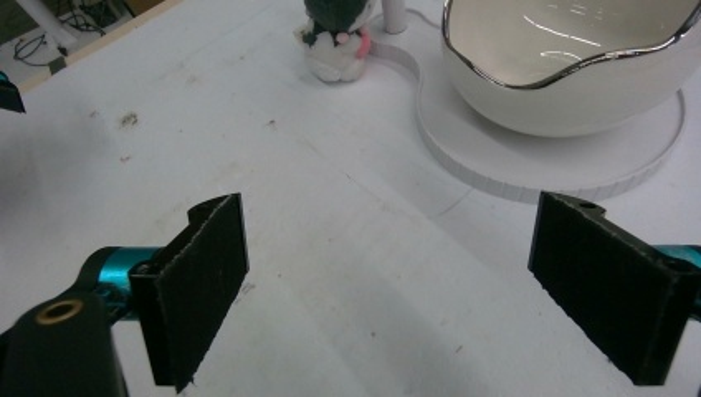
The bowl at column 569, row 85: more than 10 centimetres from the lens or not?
yes
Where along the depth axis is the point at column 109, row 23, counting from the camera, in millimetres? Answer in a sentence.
The point at column 109, row 23 has a depth from the camera of 1762 millimetres.
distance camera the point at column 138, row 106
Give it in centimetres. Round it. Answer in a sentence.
The camera sees the point at column 138, row 106 at a depth of 36 centimetres.
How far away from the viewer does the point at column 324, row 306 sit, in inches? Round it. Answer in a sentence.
Seen from the camera, the point at column 324, row 306 lies at a depth of 8 inches.
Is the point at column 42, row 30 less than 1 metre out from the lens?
no
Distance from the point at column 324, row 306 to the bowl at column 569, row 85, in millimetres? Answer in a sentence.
The bowl at column 569, row 85 and the point at column 324, row 306 sit about 168 millimetres from each other.
